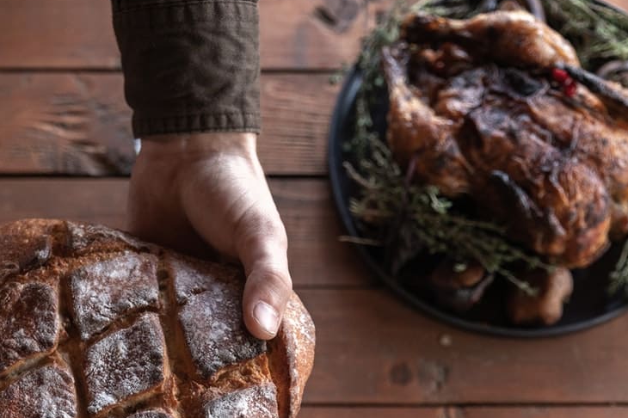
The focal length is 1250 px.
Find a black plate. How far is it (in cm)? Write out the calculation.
Location: (489, 306)
Edges: (334, 111), (577, 330)
Size in the image = √((577 − 334)² + (330 − 111)²) = 327 px
True size ≈ 25.1 cm
Depth = focal length × true size ÷ size in the image = 1250 × 25.1 ÷ 327 = 95.9 cm
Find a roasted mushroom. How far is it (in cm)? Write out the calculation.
Location: (543, 298)
Edges: (509, 319), (571, 275)
Size in the image = √((571 − 509)² + (319 − 275)²) = 76 px
True size ≈ 5.7 cm
Depth = focal length × true size ÷ size in the image = 1250 × 5.7 ÷ 76 = 93.8 cm
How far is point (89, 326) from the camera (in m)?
0.736
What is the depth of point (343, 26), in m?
1.064
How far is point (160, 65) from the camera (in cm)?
80.9
